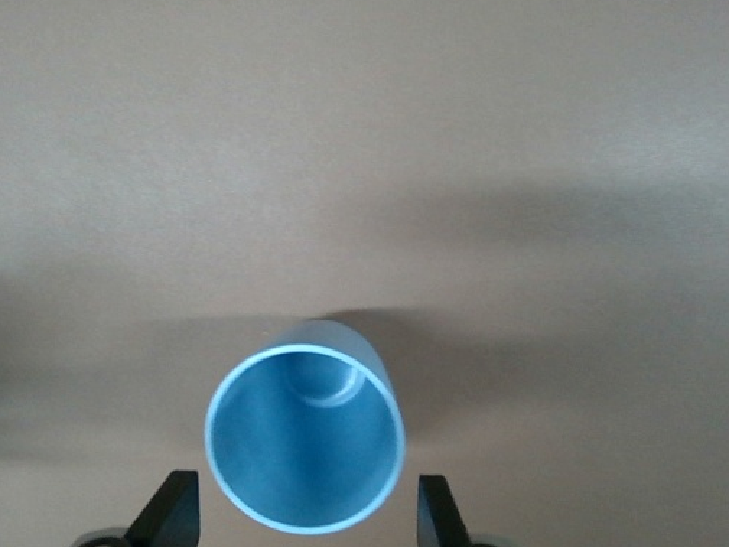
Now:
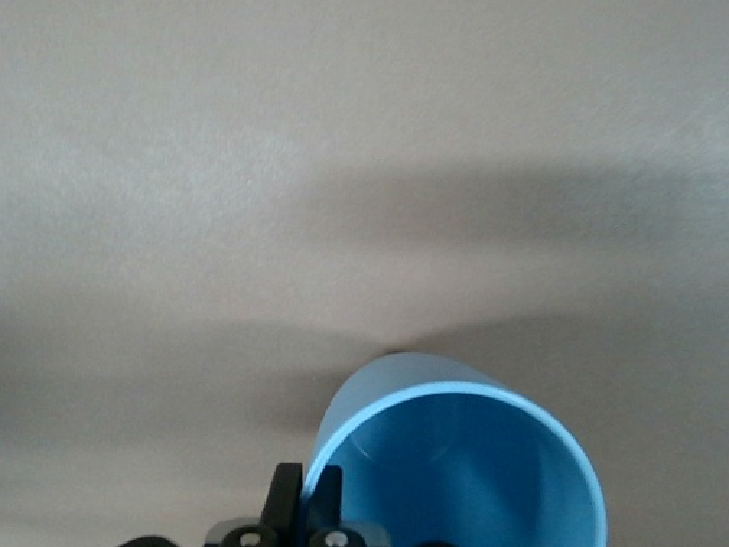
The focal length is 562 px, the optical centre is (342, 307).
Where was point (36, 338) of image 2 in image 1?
[46, 308]
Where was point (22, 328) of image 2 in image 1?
[34, 300]
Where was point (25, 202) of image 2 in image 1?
[36, 200]
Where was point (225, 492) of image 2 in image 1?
[199, 430]
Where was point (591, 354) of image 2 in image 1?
[482, 310]
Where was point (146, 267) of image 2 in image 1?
[132, 249]
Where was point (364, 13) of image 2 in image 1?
[294, 50]
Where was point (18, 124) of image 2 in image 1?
[29, 139]
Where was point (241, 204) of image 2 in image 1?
[205, 198]
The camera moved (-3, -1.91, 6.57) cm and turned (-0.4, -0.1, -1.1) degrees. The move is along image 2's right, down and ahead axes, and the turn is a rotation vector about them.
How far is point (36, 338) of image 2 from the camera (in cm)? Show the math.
In image 1: (46, 308)
Lens distortion: small
Without the rotation = (46, 308) rotated by (0.4, 0.1, 1.1) degrees = (47, 298)
Parallax in y = 298 - 338 = -40 px
Pixels from centre = 298 - 307 = -9 px
Depth = (focal length × move down - pixels from centre × move ahead) / parallax = (562 × (-1.91) - (-9) × 6.57) / (-40) = (-1073.42 - (-59.13)) / (-40) = -1014.29 / (-40) = 25.4 cm
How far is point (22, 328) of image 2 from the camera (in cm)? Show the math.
In image 1: (34, 300)
Lens distortion: small
Without the rotation = (34, 300) rotated by (0.4, 0.1, 1.1) degrees = (35, 290)
Parallax in y = 290 - 328 = -38 px
Pixels from centre = 290 - 307 = -17 px
Depth = (focal length × move down - pixels from centre × move ahead) / parallax = (562 × (-1.91) - (-17) × 6.57) / (-38) = (-1073.42 - (-111.69)) / (-38) = -961.73 / (-38) = 25.3 cm
